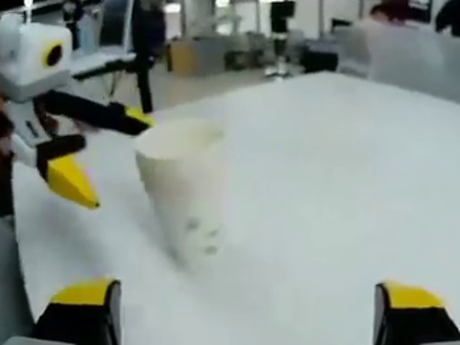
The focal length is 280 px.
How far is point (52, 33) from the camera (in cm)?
18.9
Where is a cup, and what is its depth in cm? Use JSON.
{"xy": [183, 182], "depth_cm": 19.1}
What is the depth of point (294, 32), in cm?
501.5
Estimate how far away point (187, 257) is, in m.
0.234
